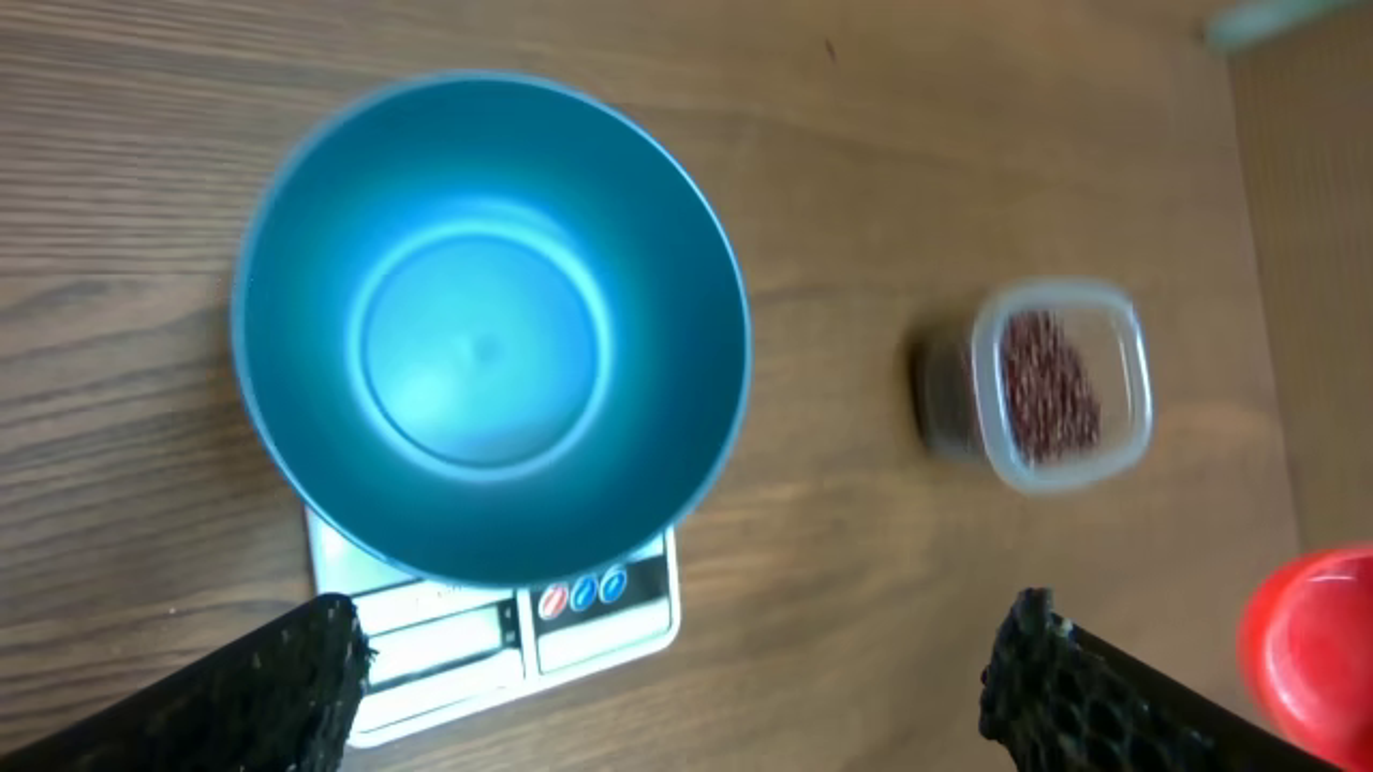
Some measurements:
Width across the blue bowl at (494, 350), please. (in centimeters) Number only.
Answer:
16
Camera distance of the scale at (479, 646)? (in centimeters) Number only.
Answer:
29
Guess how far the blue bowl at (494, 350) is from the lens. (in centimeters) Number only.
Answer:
28
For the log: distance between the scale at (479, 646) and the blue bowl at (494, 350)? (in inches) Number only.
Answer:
5
